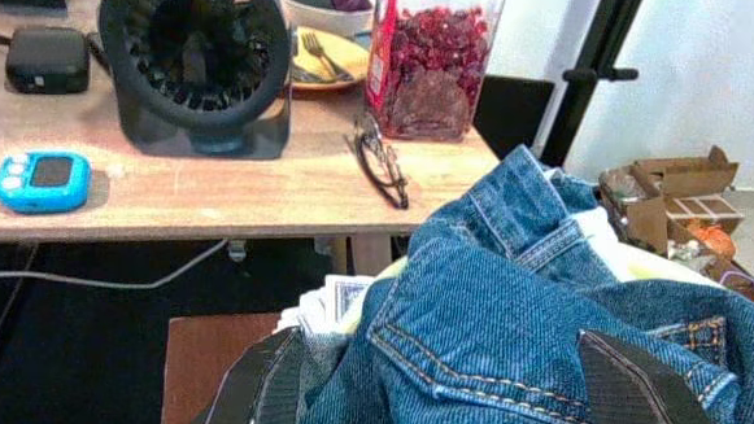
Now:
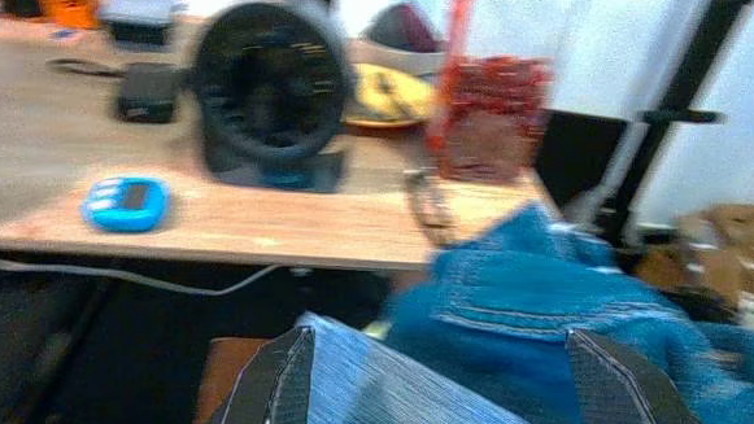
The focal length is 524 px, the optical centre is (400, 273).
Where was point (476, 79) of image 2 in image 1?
[414, 33]
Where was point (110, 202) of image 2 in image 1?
[24, 179]
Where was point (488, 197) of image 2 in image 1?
[435, 155]
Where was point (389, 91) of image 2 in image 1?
[321, 52]
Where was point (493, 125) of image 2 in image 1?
[434, 80]
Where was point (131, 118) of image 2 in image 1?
[32, 89]
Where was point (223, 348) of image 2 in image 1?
[177, 328]
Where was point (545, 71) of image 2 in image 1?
[486, 22]
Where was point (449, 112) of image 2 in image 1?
[388, 68]
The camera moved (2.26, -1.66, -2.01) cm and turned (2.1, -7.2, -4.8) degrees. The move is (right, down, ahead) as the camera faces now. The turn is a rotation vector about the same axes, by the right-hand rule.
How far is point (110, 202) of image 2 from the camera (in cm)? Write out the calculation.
In image 1: (24, 179)
Lens distortion: small
With the camera's turn undone = (24, 179) rotated by (-2.1, 7.2, 4.8) degrees = (125, 179)
Shift in y = 179 - 202 = -23 px
Pixels from centre = 179 - 273 = -94 px
Depth = (focal length * move down - pixels from centre * move ahead) / shift = (524 * (-1.66) - (-94) * (-2.01)) / (-23) = (-869.84 - 188.94) / (-23) = -1058.78 / (-23) = 46.0 cm
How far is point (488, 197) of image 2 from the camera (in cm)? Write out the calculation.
In image 1: (435, 155)
Lens distortion: small
With the camera's turn undone = (435, 155) rotated by (-2.1, 7.2, 4.8) degrees = (511, 179)
Shift in x = 511 - 488 = 23 px
Pixels from centre = 511 - 400 = 111 px
Depth = (focal length * move right - pixels from centre * move ahead) / shift = (524 * 2.26 - 111 * (-2.01)) / 23 = (1184.24 - (-223.11)) / 23 = 1407.35 / 23 = 61.2 cm
